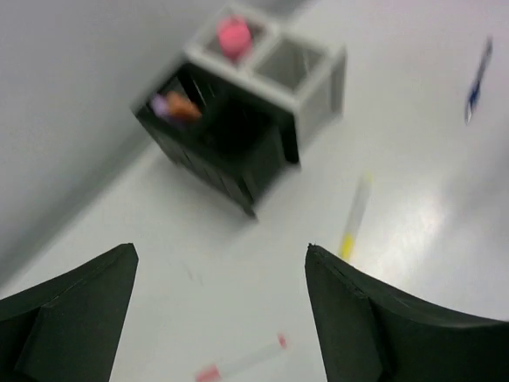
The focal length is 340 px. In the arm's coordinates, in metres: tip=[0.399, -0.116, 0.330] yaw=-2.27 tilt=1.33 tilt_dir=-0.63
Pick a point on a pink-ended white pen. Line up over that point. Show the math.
Pink-ended white pen: at (221, 371)
Spot straight below the gripper: (298, 330)
Error right in the picture ≈ -0.100 m
Error up in the picture ≈ -0.045 m
Picture right, in the arm's axes = (cos(yaw), sin(yaw)) = (cos(-2.27), sin(-2.27)) = (-0.644, -0.765)
Picture up, in the arm's axes = (-sin(yaw), cos(yaw)) = (0.765, -0.644)
Move = error right × picture right + error up × picture up = -0.100 × (-0.644, -0.765) + (-0.045) × (0.765, -0.644) = (0.030, 0.105) m
Target = tip + move = (0.399, -0.116) + (0.030, 0.105) = (0.429, -0.011) m
Distance to move = √(0.030² + 0.105²) = 0.109 m
Lined up before the move (within 0.02 m)? 0.109 ≥ 0.02, so no
